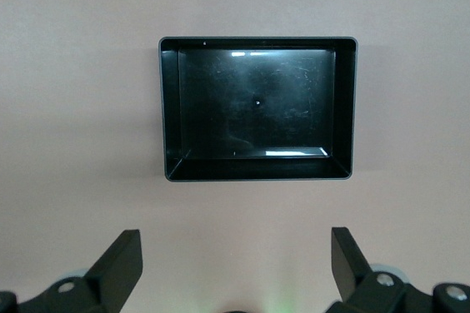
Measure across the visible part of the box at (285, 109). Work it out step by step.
Actual size ≈ 33.0 cm
Opposite edges: (162, 109), (353, 109)
Apparent size = 353 − 162 = 191 px
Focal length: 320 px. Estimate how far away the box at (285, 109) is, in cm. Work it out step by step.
Distance from the camera = focal length × actual size ÷ apparent size = 320 × 33.0 ÷ 191 = 55.3 cm
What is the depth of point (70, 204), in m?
0.660
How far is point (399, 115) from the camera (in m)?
0.645
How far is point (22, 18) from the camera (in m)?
0.599
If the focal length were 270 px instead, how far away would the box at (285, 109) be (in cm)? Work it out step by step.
Distance from the camera = focal length × actual size ÷ apparent size = 270 × 33.0 ÷ 191 = 46.6 cm
